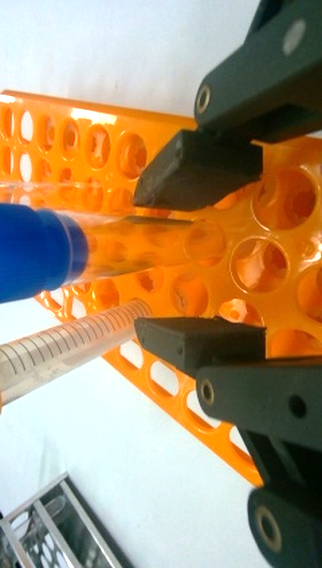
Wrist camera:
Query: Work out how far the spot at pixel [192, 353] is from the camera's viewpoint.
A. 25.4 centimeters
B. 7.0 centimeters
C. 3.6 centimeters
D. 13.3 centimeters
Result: B
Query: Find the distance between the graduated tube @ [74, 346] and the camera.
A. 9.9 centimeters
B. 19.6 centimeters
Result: A
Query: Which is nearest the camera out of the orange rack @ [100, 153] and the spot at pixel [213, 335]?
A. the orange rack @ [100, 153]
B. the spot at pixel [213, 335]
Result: B
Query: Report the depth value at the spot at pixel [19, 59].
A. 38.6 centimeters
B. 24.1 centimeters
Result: B
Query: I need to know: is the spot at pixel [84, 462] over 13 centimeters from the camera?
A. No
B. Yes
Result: B
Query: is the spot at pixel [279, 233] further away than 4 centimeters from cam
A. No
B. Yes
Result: B
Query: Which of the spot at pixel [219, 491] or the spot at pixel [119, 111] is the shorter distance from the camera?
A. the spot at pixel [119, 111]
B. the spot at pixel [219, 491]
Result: A
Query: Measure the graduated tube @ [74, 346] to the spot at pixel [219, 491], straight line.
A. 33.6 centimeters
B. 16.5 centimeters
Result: B
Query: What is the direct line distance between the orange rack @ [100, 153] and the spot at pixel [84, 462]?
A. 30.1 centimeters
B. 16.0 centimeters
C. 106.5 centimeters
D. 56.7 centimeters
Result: A
